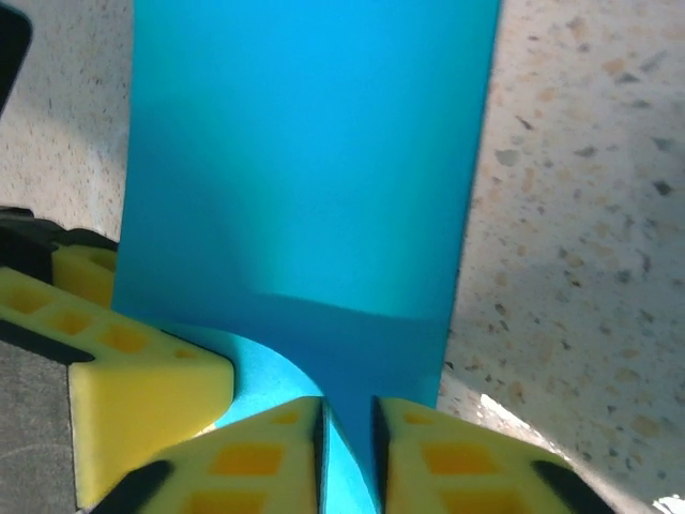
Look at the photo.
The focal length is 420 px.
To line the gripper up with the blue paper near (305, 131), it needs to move 1.1cm left.
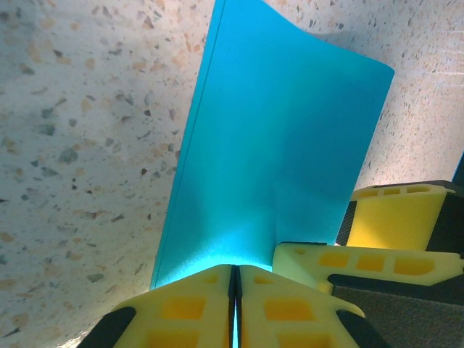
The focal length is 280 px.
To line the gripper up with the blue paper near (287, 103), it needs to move 1.8cm right.
